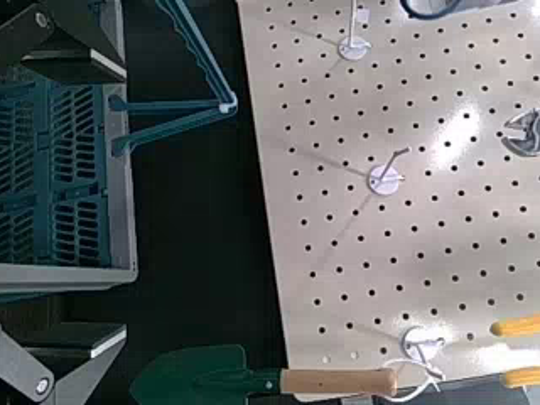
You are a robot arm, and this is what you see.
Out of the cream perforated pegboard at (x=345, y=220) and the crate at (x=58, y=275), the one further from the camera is the cream perforated pegboard.
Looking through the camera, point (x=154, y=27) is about 52.5 centimetres away.
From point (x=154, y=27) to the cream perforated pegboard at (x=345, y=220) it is 38.3 centimetres.
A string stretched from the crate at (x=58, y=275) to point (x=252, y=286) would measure 21.2 centimetres.
